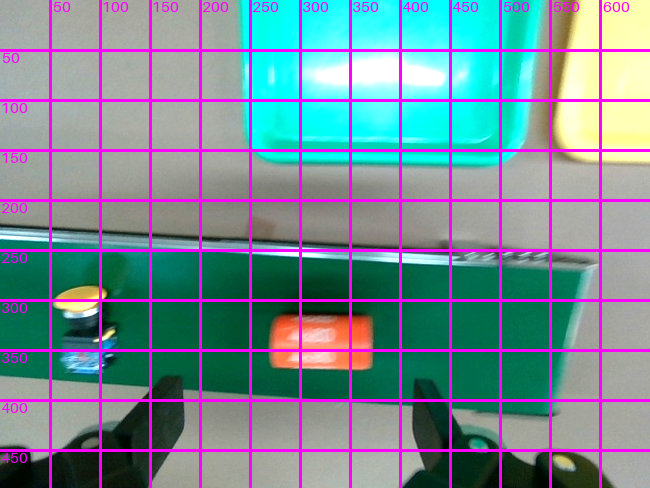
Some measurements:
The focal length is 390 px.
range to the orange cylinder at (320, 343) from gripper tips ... 15 centimetres
